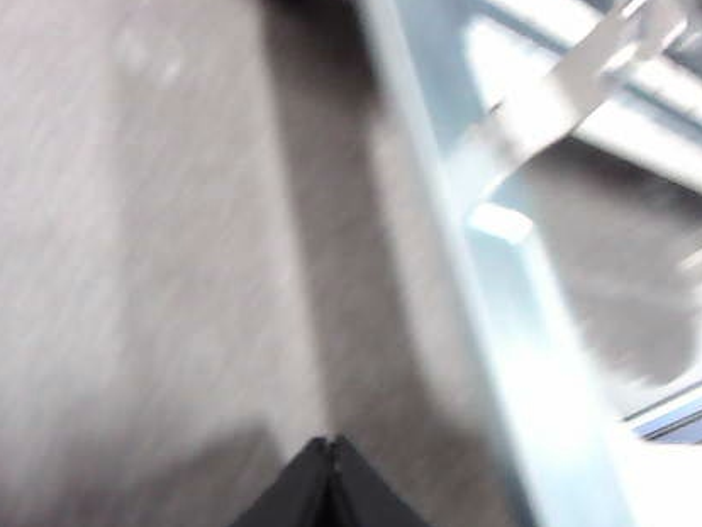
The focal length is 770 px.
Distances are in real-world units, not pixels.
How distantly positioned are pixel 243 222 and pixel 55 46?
0.189 ft

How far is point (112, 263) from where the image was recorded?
6.31 inches

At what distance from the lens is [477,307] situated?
139 millimetres

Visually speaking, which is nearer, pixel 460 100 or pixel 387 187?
pixel 460 100

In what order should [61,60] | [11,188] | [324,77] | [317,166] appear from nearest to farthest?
[11,188] → [61,60] → [317,166] → [324,77]

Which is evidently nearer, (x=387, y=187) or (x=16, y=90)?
(x=16, y=90)

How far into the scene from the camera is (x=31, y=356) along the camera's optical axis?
0.140 metres

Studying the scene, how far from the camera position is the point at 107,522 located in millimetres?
134

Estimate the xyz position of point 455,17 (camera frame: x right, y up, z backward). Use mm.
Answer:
(24, 56, -182)

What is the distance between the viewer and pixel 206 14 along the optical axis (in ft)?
0.698

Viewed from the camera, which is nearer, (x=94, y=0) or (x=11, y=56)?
(x=11, y=56)

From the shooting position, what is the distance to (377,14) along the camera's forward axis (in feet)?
0.553

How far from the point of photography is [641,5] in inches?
6.56

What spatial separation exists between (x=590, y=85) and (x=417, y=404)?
0.283ft

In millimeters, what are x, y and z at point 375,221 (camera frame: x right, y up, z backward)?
(7, 12, -219)

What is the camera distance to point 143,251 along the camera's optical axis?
0.166 m

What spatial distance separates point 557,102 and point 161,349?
99mm

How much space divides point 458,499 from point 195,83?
0.408 feet

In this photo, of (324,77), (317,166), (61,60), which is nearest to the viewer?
(61,60)

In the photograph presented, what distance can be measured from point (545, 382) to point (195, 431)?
0.069 meters

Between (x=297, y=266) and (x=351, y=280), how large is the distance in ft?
0.056

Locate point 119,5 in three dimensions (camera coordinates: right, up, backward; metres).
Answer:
(-0.058, 0.064, -0.194)

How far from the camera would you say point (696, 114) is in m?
0.270
